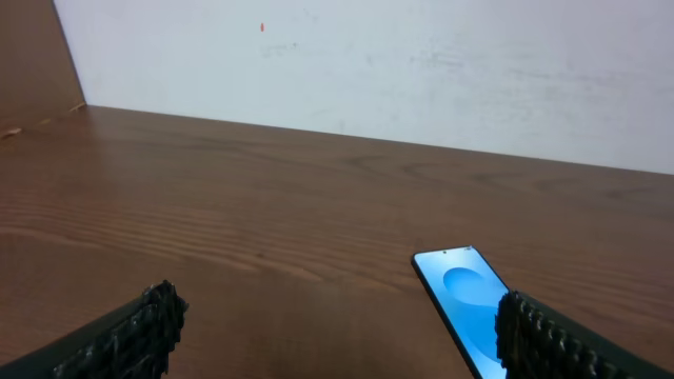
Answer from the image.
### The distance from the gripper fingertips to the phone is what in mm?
257

